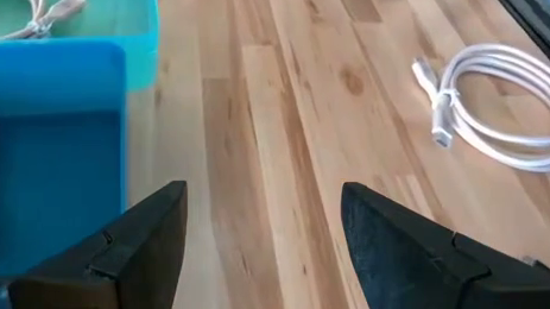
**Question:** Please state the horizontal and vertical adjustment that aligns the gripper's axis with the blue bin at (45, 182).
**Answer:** Left 15.7cm, then down 7.7cm.

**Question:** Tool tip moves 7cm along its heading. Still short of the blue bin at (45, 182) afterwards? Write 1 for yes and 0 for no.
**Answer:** 1

